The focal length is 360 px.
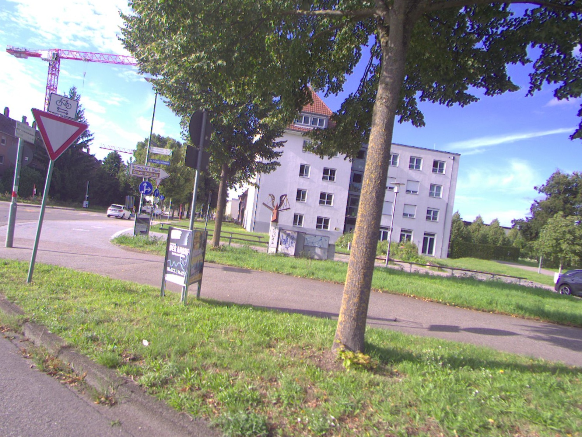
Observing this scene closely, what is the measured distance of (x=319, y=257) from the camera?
56.8 feet

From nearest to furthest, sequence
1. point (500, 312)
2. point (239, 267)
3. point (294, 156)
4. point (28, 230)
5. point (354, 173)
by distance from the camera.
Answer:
point (500, 312), point (239, 267), point (28, 230), point (294, 156), point (354, 173)

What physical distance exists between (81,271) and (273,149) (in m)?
9.89

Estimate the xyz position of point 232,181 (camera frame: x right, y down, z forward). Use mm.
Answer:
(-2698, -1634, 16690)

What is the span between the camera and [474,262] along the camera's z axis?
135 feet

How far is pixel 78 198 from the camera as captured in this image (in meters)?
57.1

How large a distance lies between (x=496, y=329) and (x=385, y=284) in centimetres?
357

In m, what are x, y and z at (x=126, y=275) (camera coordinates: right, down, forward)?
(-3.69, 1.22, 7.93)

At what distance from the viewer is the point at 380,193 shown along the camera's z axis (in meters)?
4.36

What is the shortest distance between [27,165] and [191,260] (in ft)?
24.0

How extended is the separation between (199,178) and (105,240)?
10.4 m

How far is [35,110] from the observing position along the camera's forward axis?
221 inches

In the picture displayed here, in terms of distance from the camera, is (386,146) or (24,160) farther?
(24,160)

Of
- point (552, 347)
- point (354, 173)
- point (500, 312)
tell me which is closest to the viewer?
point (552, 347)

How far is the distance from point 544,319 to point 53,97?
1122 cm

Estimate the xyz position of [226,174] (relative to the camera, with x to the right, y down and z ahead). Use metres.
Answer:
(-2.74, -1.80, 15.34)

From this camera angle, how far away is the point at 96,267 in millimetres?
8311

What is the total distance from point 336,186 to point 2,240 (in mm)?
34357

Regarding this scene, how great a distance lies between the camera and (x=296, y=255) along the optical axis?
1748cm

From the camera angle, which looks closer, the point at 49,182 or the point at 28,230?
the point at 28,230

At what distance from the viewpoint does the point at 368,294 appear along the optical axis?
13.9 feet

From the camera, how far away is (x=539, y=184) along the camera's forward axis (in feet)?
225
